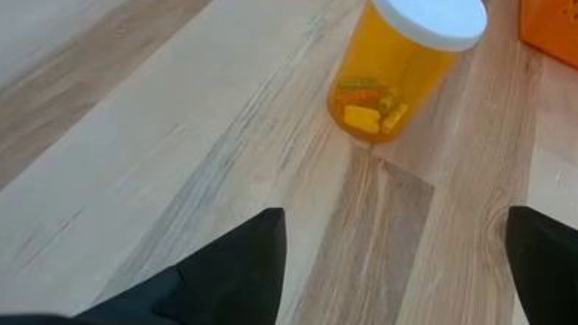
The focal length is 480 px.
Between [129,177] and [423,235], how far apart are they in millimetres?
111

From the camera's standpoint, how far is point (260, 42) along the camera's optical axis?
0.749ft

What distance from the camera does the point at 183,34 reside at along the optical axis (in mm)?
218

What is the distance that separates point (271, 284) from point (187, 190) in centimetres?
8.8

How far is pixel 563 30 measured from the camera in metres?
0.269

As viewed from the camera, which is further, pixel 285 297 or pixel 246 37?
pixel 246 37

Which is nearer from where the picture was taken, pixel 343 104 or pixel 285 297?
pixel 285 297

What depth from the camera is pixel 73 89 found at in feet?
0.620

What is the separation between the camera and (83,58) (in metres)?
0.198

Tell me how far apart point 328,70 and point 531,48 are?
15.1cm

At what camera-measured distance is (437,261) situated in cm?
18.3

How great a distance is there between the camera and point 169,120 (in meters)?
0.191

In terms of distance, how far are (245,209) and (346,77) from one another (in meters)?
0.068

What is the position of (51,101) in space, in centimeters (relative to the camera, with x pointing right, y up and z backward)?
(-8.4, 2.2, -18.4)

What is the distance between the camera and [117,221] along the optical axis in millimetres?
164

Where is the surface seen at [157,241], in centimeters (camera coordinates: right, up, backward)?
(-4.2, -2.5, -16.3)

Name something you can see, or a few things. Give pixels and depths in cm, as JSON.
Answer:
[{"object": "upright bottle", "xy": [402, 52], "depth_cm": 16.6}]

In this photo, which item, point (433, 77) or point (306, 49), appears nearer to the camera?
point (433, 77)
